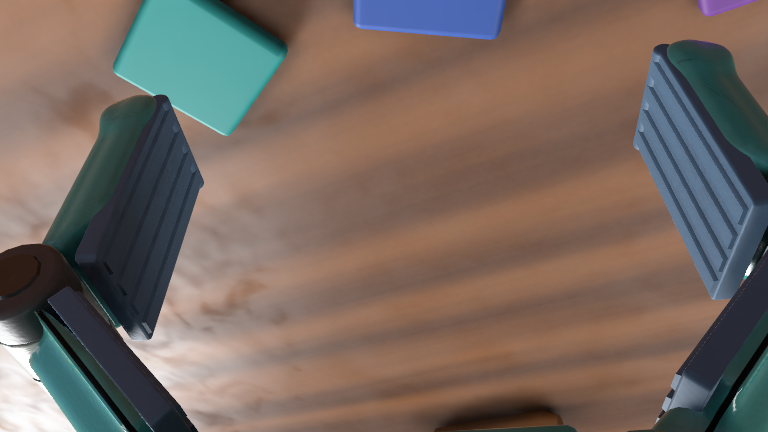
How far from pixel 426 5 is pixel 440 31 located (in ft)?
0.03

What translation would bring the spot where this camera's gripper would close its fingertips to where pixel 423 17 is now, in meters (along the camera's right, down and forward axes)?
(0.007, -0.042, 0.067)

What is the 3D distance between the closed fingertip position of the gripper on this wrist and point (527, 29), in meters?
0.10

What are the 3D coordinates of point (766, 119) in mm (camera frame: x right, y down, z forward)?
(63, -16, 104)

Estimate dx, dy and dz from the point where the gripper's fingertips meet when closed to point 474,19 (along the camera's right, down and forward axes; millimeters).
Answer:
(23, -41, 66)

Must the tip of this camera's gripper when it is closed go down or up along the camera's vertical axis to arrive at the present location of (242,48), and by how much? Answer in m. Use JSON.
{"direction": "up", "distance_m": 0.036}

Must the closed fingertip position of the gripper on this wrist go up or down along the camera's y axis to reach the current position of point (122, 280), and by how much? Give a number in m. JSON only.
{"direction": "down", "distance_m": 0.032}

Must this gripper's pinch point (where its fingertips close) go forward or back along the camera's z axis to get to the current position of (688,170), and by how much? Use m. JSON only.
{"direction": "back", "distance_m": 0.024}

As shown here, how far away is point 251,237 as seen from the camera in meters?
0.30

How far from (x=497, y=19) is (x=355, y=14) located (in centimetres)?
4.5

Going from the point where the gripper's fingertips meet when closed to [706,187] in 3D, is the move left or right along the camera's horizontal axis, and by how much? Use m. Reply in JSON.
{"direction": "right", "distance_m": 0.048}

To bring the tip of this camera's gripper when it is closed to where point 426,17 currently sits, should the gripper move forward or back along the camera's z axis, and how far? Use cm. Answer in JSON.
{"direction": "forward", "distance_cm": 6.7}

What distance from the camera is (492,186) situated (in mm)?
260

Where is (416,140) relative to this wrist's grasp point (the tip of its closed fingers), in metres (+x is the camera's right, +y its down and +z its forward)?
(0.007, -0.008, 0.112)

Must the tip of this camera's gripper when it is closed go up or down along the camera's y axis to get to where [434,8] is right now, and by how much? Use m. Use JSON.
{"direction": "up", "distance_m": 0.044}

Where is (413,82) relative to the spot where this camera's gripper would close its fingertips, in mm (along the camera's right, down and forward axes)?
(5, -27, 94)

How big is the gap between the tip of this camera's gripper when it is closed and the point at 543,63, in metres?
0.10

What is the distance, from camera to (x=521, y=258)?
289mm

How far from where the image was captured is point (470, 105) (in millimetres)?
233
